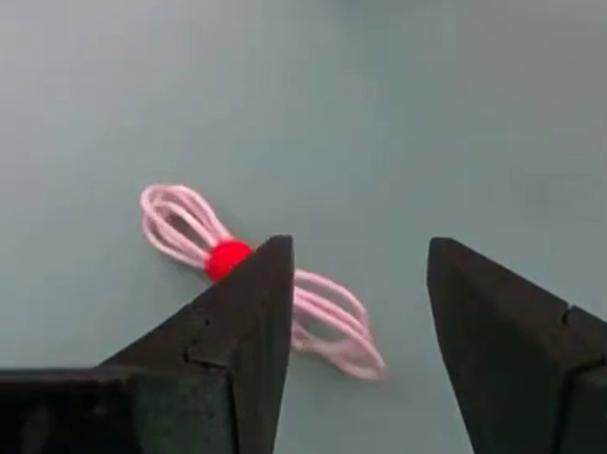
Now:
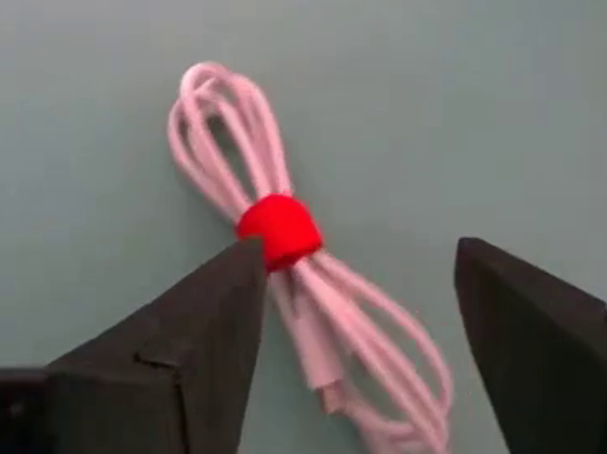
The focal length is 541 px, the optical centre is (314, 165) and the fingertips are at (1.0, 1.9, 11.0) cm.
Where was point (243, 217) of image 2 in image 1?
[207, 262]
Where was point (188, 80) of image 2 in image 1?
[145, 198]
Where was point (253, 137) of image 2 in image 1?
[200, 219]
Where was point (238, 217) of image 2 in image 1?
[203, 263]
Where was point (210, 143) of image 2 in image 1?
[173, 230]
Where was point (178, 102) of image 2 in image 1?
[145, 214]
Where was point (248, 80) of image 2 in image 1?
[183, 187]
